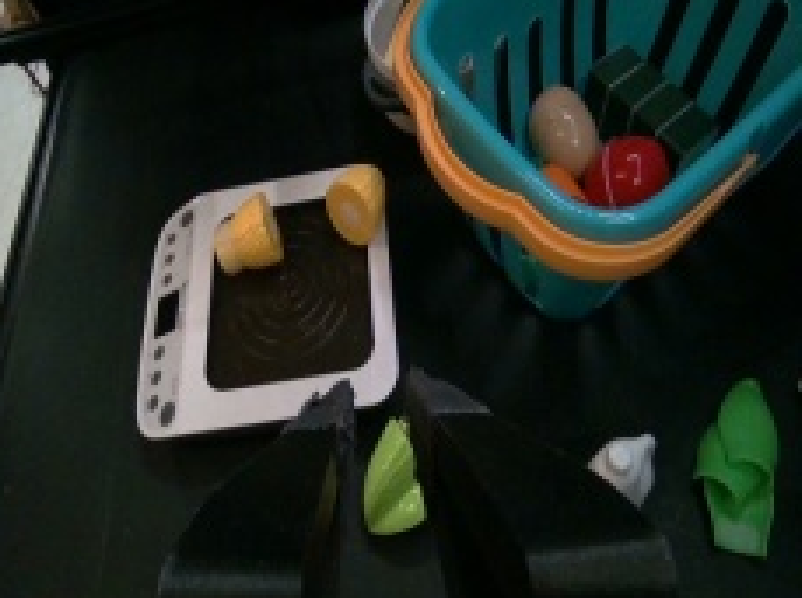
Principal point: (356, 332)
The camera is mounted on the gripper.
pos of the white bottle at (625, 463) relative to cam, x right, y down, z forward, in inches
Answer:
[5.3, 1.9, 10.7]
